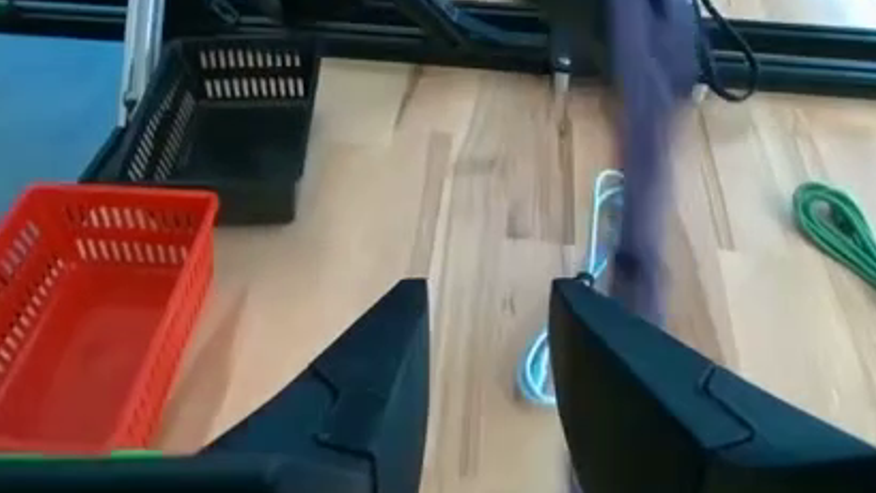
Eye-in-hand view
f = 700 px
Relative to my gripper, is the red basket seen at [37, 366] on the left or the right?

For the red basket seen at [37, 366], it's left.

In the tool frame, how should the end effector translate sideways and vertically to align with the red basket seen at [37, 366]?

It's 22.6 cm to the left and 16.6 cm down.

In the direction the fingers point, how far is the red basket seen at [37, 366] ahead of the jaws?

It's 21.9 cm.

